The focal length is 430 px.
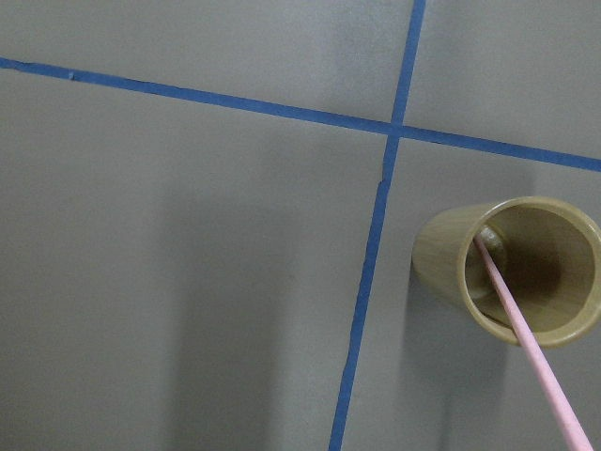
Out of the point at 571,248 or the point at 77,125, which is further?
the point at 77,125

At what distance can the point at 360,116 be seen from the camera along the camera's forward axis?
369mm

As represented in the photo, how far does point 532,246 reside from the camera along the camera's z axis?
30.7 cm

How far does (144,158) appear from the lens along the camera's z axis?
378mm

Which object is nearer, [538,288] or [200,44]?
[538,288]

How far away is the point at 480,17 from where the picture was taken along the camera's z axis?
0.366 meters

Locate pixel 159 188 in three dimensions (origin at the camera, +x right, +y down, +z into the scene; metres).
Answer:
(-0.124, -0.031, 0.377)

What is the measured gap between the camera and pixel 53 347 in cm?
37.9

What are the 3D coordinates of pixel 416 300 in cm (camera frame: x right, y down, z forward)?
(9.6, 6.4, 36.3)

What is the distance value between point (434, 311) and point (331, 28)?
255mm

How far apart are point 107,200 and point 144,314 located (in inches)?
4.10

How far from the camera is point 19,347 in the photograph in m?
0.381

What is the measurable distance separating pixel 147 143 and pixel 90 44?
10.3 centimetres

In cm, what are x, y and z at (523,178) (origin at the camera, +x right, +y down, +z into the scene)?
(18.4, -3.7, 36.1)

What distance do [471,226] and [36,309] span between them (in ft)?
1.194

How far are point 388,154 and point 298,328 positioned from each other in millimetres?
166

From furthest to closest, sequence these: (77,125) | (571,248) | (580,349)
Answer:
(77,125) → (580,349) → (571,248)

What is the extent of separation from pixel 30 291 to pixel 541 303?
1.331 feet

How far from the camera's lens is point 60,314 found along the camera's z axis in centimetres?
37.9

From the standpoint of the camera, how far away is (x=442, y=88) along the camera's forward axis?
0.366 m

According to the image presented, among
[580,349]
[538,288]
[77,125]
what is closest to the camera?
[538,288]

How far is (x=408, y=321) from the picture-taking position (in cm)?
36.3

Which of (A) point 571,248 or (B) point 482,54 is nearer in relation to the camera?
(A) point 571,248
